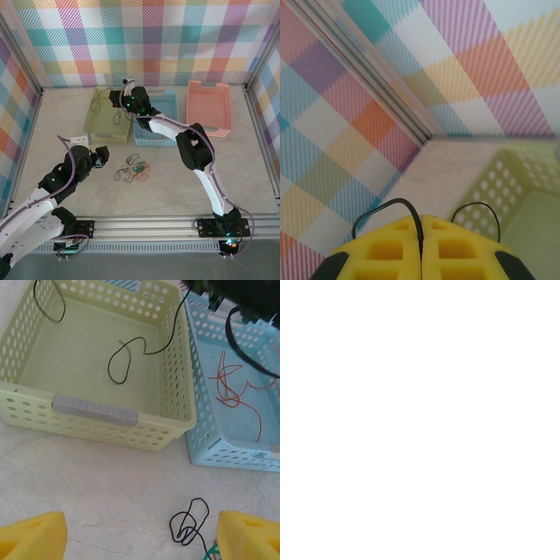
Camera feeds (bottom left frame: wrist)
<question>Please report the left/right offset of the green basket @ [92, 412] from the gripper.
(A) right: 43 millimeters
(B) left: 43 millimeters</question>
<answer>B</answer>
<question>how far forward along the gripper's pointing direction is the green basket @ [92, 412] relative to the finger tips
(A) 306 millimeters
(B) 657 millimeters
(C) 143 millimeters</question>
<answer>C</answer>
